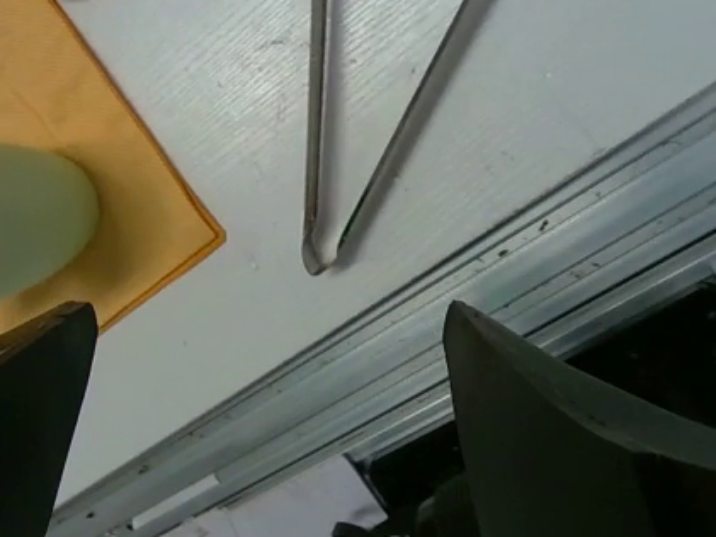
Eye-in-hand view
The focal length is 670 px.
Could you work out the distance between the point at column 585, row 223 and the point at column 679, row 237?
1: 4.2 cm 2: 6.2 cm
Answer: 1
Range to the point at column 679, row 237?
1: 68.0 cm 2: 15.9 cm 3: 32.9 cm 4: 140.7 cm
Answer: 3
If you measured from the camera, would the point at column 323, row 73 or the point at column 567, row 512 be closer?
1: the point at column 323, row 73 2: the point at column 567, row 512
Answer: 2
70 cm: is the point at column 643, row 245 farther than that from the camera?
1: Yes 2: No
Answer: 2
